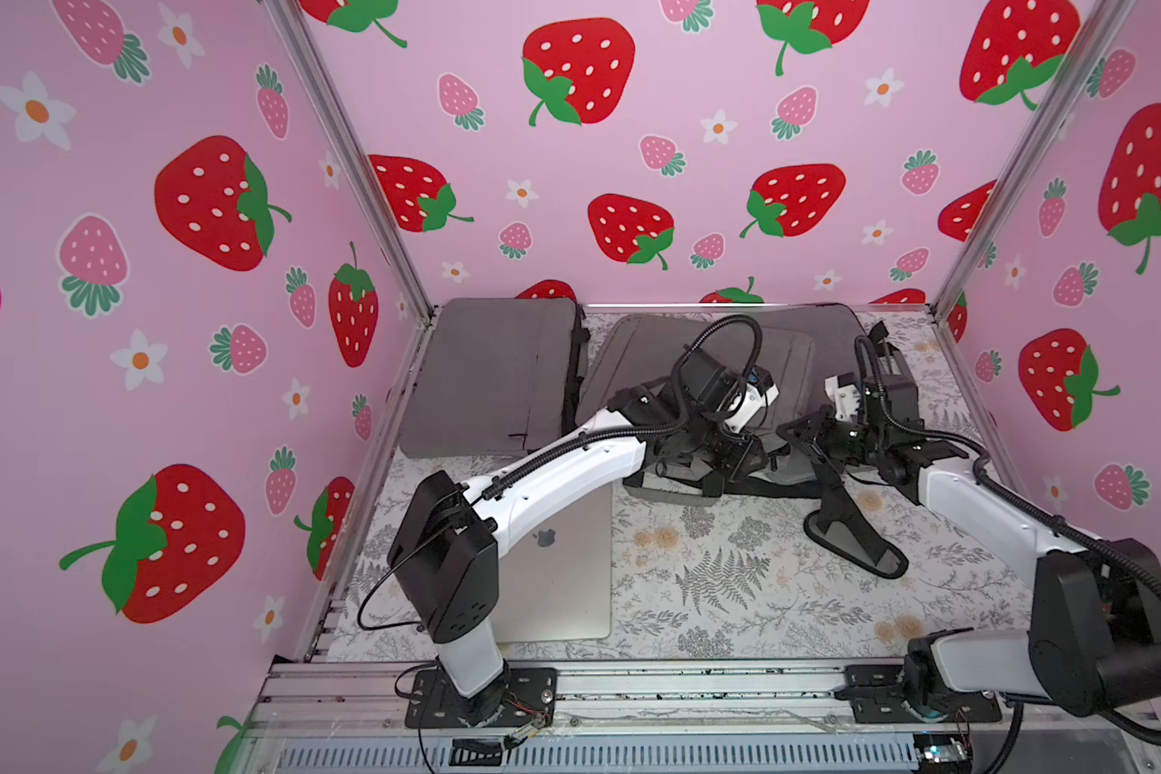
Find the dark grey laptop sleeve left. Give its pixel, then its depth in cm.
(488, 359), 112.4 cm
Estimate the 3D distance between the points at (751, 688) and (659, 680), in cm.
13.1
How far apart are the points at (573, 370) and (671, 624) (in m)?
0.513
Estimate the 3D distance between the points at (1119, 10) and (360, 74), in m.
1.150
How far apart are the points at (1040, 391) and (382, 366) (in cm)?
130.9
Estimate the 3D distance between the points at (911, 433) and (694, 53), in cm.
65.8
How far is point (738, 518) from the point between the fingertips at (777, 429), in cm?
17.4
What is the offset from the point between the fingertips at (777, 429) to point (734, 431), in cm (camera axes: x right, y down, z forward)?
-9.4, -1.9, -17.0
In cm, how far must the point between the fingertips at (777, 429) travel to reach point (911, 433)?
22.2
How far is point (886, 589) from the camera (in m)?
0.856
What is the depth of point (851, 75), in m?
0.886
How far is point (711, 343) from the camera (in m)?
0.637
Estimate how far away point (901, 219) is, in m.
1.103
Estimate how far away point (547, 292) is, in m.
1.250
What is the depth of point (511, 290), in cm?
123.6
